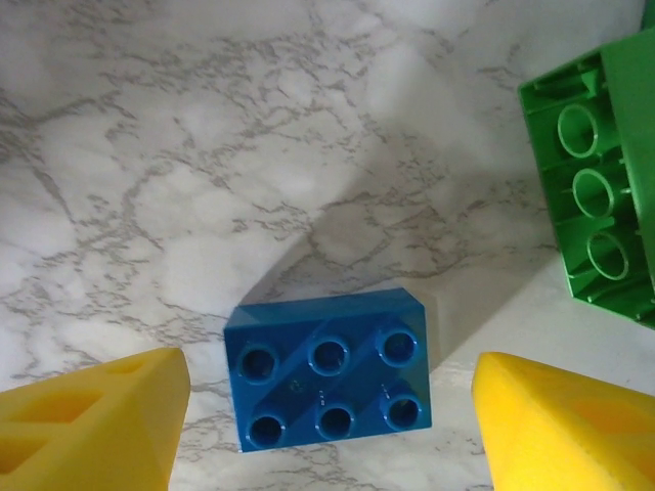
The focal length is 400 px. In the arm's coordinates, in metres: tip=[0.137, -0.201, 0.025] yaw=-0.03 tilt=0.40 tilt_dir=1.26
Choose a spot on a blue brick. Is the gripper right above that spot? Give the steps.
Blue brick: at (328, 384)
Where the gripper would land: (330, 368)
Gap right in the image ≈ -0.001 m
Gap up in the image ≈ -0.003 m
Image right, in the arm's axes = (cos(yaw), sin(yaw)) = (cos(-0.03), sin(-0.03)) = (1.000, -0.030)
Image up, in the arm's axes = (-sin(yaw), cos(yaw)) = (0.030, 1.000)
Move = gap right * image right + gap up * image up = -0.001 * (1.000, -0.030) + (-0.003) * (0.030, 1.000) = (-0.001, -0.003) m
Goal = tip + move = (0.137, -0.201) + (-0.001, -0.003) = (0.136, -0.204) m
Length of the move = sqrt((-0.001)^2 + (-0.003)^2) = 0.003 m
Lined up (within 0.02 m)? 0.003 < 0.02, so yes
